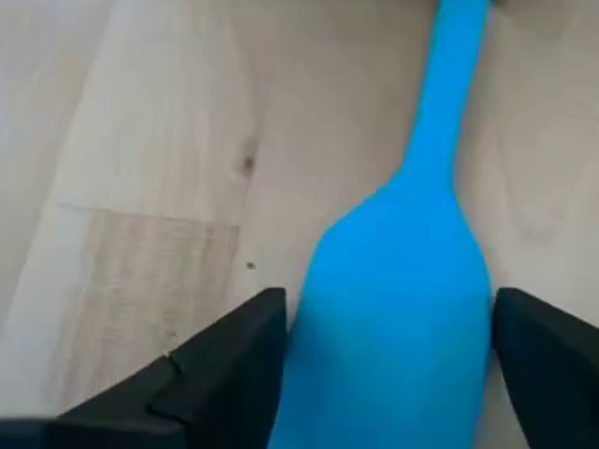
Looking through the camera, the spot at pixel x=470, y=167 is about 11.1 cm away.
The spot at pixel x=140, y=97 has a depth from the camera of 12.5 cm.
The range from the camera to the spot at pixel x=335, y=408 is 9.5 cm.
Relative to the camera, the spot at pixel x=568, y=75 sits at a depth of 11.5 cm.
The estimated distance from the spot at pixel x=140, y=97 to the spot at pixel x=584, y=187 is 9.9 cm.
The z-distance from the camera to the spot at pixel x=584, y=187 is 10.7 cm.
